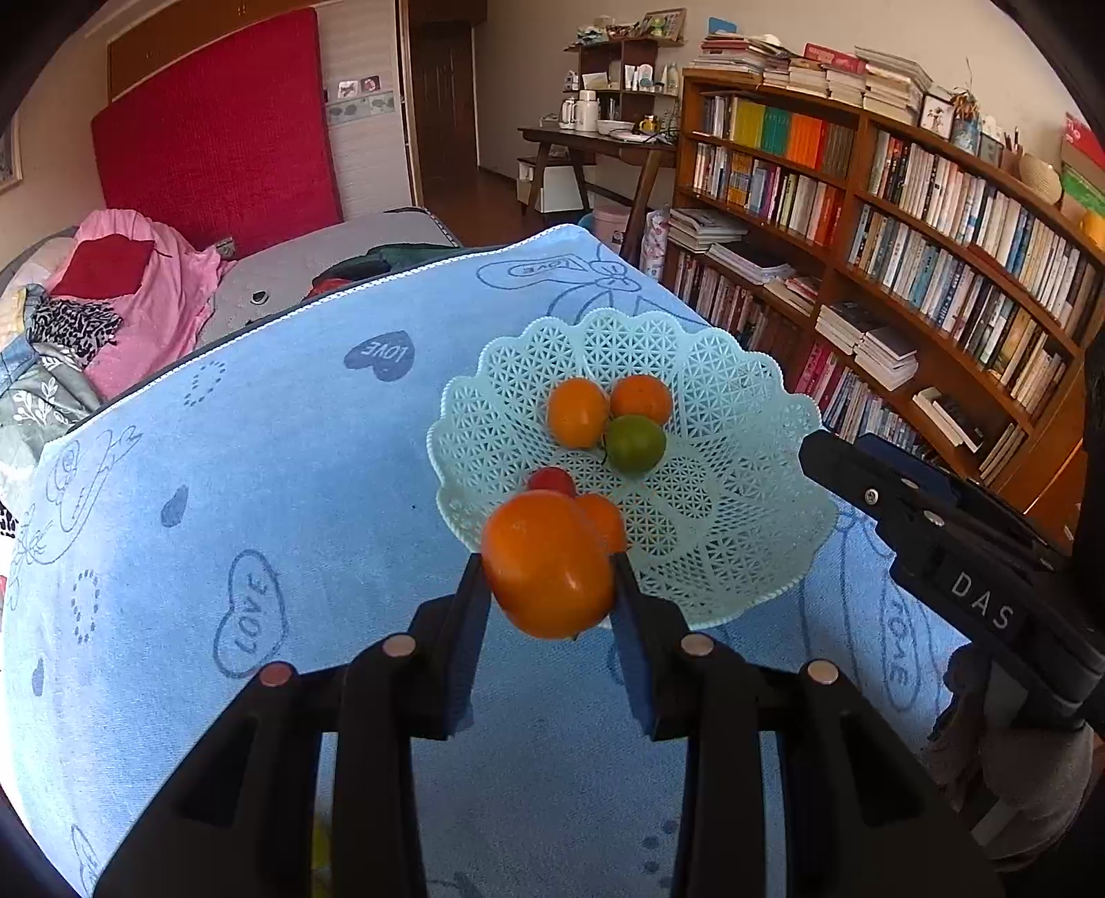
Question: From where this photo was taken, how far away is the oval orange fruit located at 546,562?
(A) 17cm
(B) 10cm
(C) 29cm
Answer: (B) 10cm

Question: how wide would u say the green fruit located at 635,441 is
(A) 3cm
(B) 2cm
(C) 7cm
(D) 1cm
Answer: (A) 3cm

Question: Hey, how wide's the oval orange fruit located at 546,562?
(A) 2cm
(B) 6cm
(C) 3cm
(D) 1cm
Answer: (C) 3cm

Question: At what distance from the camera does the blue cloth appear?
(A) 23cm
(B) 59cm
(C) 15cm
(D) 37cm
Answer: (A) 23cm

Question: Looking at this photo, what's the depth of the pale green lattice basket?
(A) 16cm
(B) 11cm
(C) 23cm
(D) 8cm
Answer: (C) 23cm

